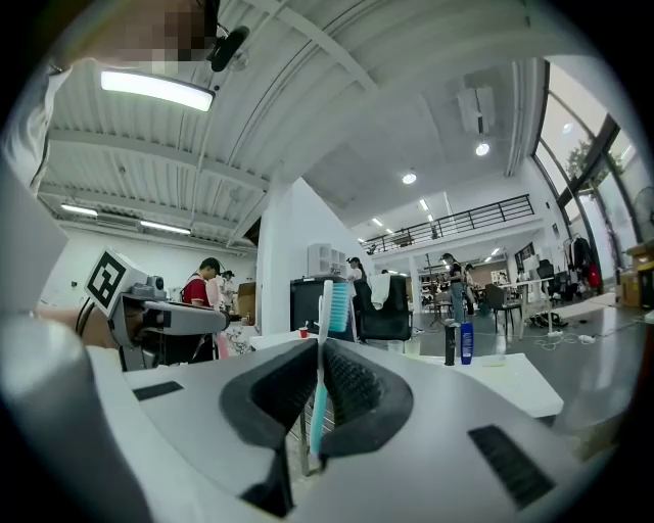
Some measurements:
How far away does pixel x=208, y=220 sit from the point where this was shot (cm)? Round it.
284 cm
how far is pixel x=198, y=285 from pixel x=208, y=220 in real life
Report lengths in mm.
2425 mm
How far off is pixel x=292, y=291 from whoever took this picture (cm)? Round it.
168 cm
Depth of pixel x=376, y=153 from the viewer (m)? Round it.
4.12 m
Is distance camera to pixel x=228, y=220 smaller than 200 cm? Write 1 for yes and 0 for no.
0
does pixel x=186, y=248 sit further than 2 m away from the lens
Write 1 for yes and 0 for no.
1
